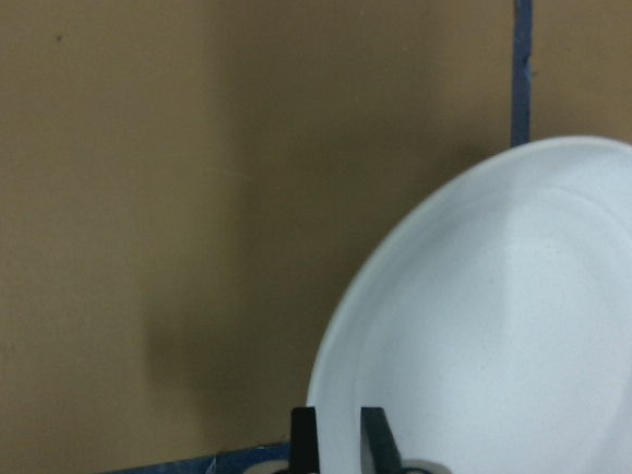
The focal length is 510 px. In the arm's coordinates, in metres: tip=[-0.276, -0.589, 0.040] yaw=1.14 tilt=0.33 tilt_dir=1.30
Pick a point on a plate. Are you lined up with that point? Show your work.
Plate: at (488, 324)
Where the gripper would land: (313, 415)
Error right in the image ~ 0.081 m
Error up in the image ~ 0.025 m
Image right, in the arm's axes = (cos(yaw), sin(yaw)) = (cos(1.14), sin(1.14)) = (0.418, 0.909)
Image up, in the arm's axes = (-sin(yaw), cos(yaw)) = (-0.909, 0.418)
Move = error right * image right + error up * image up = 0.081 * (0.418, 0.909) + 0.025 * (-0.909, 0.418) = (0.011, 0.084) m
Goal = tip + move = (-0.276, -0.589) + (0.011, 0.084) = (-0.265, -0.505) m
Distance to move = sqrt(0.011**2 + 0.084**2) = 0.085 m
Lined up (within 0.02 m)? 0.085 >= 0.02, so no
